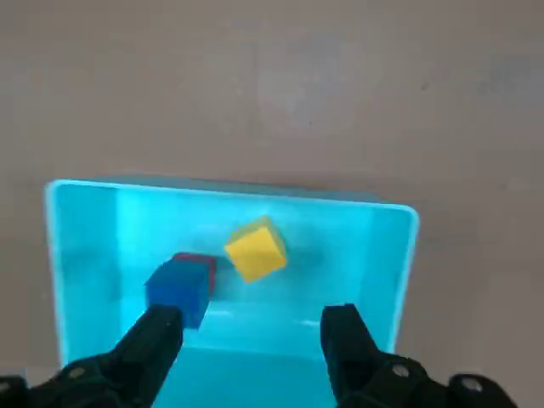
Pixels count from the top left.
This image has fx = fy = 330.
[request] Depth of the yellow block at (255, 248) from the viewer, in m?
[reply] About 0.339 metres.
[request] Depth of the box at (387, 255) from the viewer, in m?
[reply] About 0.328 metres.
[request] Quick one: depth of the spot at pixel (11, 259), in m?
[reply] About 0.402 metres.
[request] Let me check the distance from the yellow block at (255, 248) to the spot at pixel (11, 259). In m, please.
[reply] About 0.312 metres.
